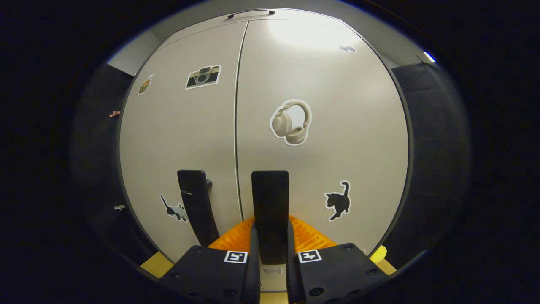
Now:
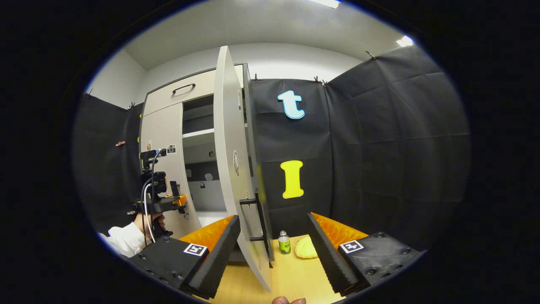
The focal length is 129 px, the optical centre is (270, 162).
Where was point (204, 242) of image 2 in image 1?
on the gripper
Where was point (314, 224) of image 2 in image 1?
on the gripper
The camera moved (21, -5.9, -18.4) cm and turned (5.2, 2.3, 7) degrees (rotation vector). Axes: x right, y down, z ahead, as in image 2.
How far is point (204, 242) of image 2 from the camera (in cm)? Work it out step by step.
Same point in image 1: it moves with the camera, so can't triangulate
Depth by eye ≈ 7.1 cm
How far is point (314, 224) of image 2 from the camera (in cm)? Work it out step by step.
Same point in image 1: it moves with the camera, so can't triangulate
Depth by eye ≈ 10.9 cm
